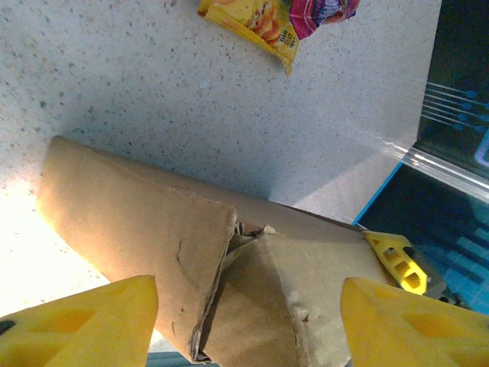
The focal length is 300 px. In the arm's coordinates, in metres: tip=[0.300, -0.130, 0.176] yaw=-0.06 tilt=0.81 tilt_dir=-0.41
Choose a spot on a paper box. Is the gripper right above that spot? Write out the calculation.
Paper box: pixel (250, 271)
Where the gripper would land: (211, 257)
Gap right in the picture ~ 0.006 m
Gap up in the picture ~ -0.001 m
Picture right, in the arm's axes = (cos(yaw), sin(yaw)) = (cos(-0.06), sin(-0.06)) = (0.998, -0.060)
Picture up, in the arm's axes = (-sin(yaw), cos(yaw)) = (0.060, 0.998)
Move = gap right * picture right + gap up * picture up = 0.006 * (0.998, -0.060) + (-0.001) * (0.060, 0.998) = (0.006, -0.001) m
Goal = tip + move = (0.300, -0.130) + (0.006, -0.001) = (0.306, -0.131) m
Length of the move = sqrt(0.006**2 + (-0.001)**2) = 0.006 m
Lined up (within 0.02 m)? 0.006 < 0.02, so yes
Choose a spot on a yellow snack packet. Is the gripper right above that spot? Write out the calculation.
Yellow snack packet: pixel (260, 21)
Where the gripper would land: (211, 257)
Gap right in the picture ~ 0.142 m
Gap up in the picture ~ 0.034 m
Picture right, in the arm's axes = (cos(yaw), sin(yaw)) = (cos(-0.06), sin(-0.06)) = (0.998, -0.060)
Picture up, in the arm's axes = (-sin(yaw), cos(yaw)) = (0.060, 0.998)
Move = gap right * picture right + gap up * picture up = 0.142 * (0.998, -0.060) + 0.034 * (0.060, 0.998) = (0.144, 0.025) m
Goal = tip + move = (0.300, -0.130) + (0.144, 0.025) = (0.444, -0.105) m
Length of the move = sqrt(0.144**2 + 0.025**2) = 0.146 m
Lined up (within 0.02 m)? 0.146 >= 0.02, so no
